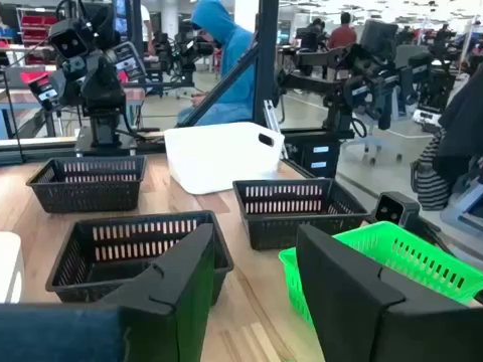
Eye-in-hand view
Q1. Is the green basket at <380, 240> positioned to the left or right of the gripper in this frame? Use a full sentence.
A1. From the hand's current position, the green basket at <380, 240> is to the right.

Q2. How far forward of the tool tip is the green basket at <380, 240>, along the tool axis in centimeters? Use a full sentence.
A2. Only counting the approach direction, the green basket at <380, 240> is forward of the fingertip plane by 22.1 cm.

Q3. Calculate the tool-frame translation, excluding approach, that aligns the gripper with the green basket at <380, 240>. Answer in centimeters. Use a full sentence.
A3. Aligning the claw with the green basket at <380, 240> in the gripper frame takes 15.5 cm to the right and 12.7 cm down.

